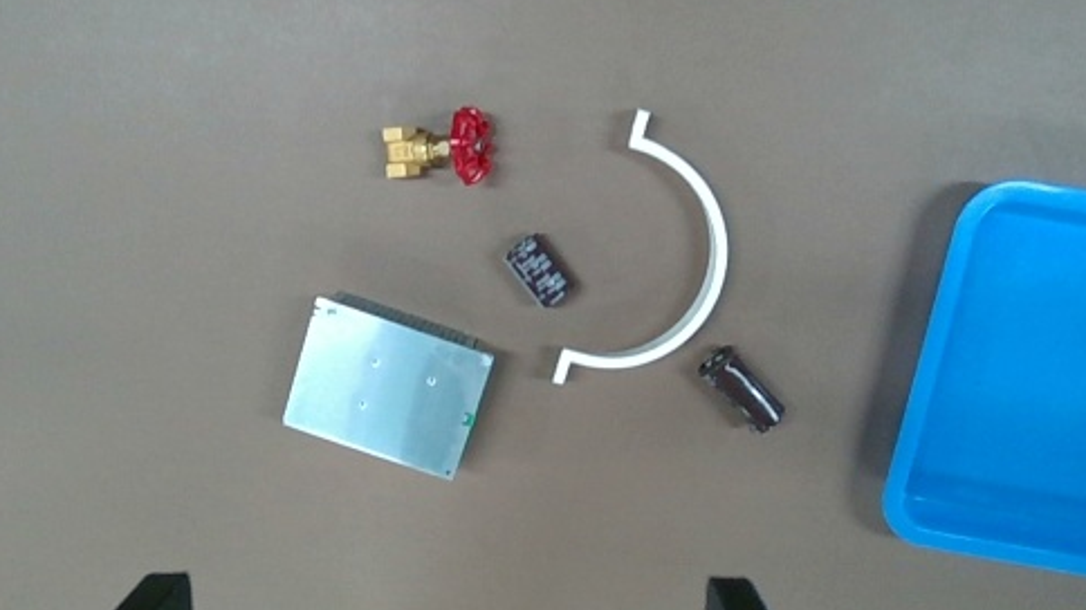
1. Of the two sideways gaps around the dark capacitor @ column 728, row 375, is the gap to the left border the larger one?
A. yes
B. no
A.
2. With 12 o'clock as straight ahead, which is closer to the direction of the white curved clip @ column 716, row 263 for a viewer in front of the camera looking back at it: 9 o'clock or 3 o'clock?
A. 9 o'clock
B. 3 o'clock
A.
